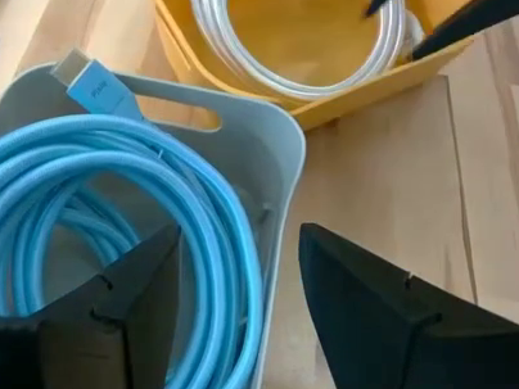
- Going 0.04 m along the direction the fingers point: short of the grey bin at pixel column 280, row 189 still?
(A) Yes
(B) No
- A
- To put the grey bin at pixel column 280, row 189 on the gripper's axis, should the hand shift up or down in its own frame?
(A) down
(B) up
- A
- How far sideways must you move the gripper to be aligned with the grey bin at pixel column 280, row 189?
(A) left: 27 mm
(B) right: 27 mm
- B
